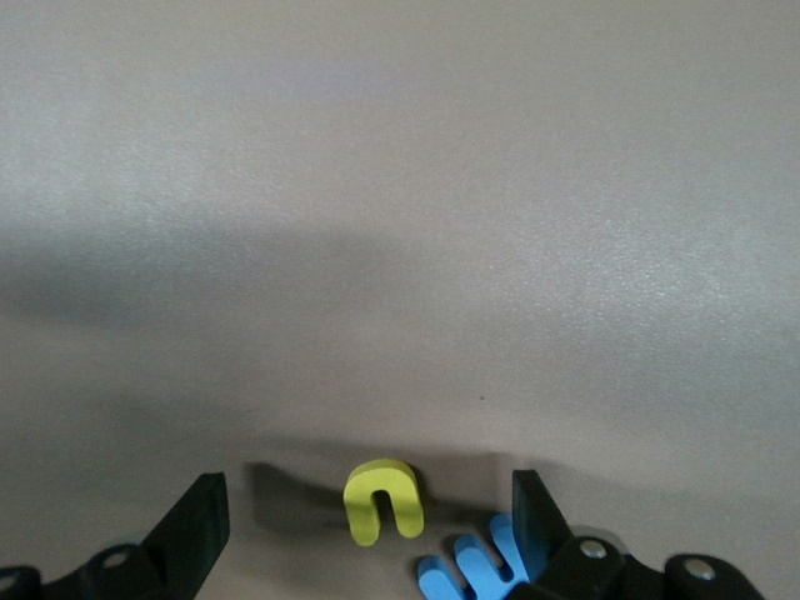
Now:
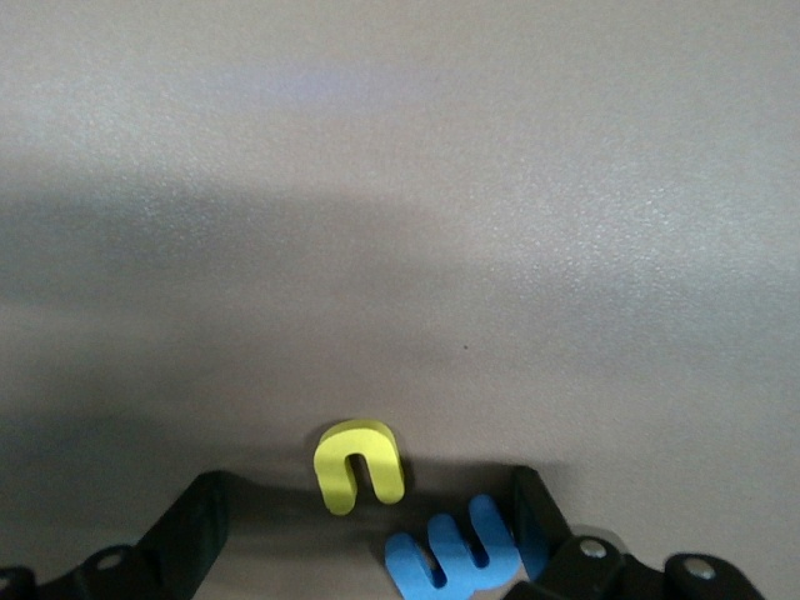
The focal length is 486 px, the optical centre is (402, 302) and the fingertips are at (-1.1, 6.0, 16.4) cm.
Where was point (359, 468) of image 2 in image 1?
[382, 502]
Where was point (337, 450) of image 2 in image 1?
[364, 487]
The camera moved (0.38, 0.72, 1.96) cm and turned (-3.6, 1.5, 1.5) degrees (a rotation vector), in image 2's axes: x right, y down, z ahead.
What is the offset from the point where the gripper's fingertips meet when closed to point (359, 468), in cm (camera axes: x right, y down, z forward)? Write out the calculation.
In image 1: (382, 502)
Lens distortion: small
With the camera's turn undone = (382, 502) rotated by (3.6, -1.5, -1.5) degrees = (375, 468)
Disparity in x = 375 - 359 = 16 px
Pixels from centre = 375 - 402 = -27 px
Depth = (focal length × move right - pixels from centre × move ahead) / disparity = (486 × 0.38 - (-27) × 1.96) / 16 = (184.68 - (-52.92)) / 16 = 237.6 / 16 = 14.8 cm
Right of the camera = (x - centre x) × depth / focal length = (359 - 402) × 14.8 / 486 = -1.3 cm
Down from the camera = (y - centre y) × depth / focal length = (468 - 302) × 14.8 / 486 = 5.1 cm
From the fingertips = (right, down, depth) - fingertips = (-1.3, 5.1, 14.8) - (-1.1, 6.0, 16.4) = (-0.2, -0.9, -1.6) cm
Between the fingers? maybe
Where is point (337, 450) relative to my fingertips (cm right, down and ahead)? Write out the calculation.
In image 1: (364, 487)
Lens distortion: small
With the camera's turn undone = (364, 487) rotated by (3.6, -1.5, -1.5) degrees = (356, 454)
Disparity in x = 356 - 337 = 19 px
Pixels from centre = 356 - 402 = -46 px
Depth = (focal length × move right - pixels from centre × move ahead) / disparity = (486 × 0.38 - (-46) × 1.96) / 19 = (184.68 - (-90.16)) / 19 = 274.84 / 19 = 14.5 cm
Right of the camera = (x - centre x) × depth / focal length = (337 - 402) × 14.5 / 486 = -1.9 cm
Down from the camera = (y - centre y) × depth / focal length = (450 - 302) × 14.5 / 486 = 4.4 cm
From the fingertips = (right, down, depth) - fingertips = (-1.9, 4.4, 14.5) - (-1.1, 6.0, 16.4) = (-0.8, -1.6, -1.9) cm
Between the fingers? maybe
